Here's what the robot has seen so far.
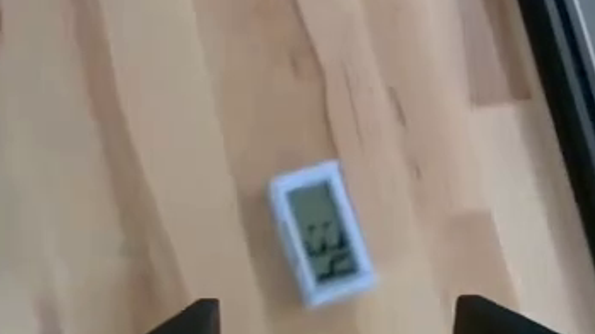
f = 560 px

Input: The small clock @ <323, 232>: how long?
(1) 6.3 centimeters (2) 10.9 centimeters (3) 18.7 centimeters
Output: 1
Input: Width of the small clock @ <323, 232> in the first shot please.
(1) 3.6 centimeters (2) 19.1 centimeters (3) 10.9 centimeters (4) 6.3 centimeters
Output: 1
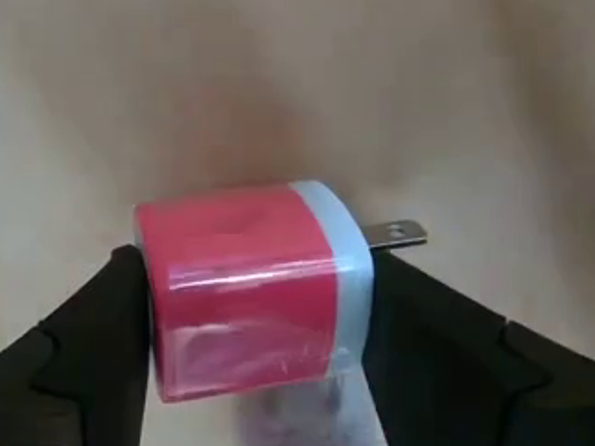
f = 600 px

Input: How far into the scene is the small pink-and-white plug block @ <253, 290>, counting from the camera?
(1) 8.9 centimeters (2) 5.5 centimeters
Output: 1
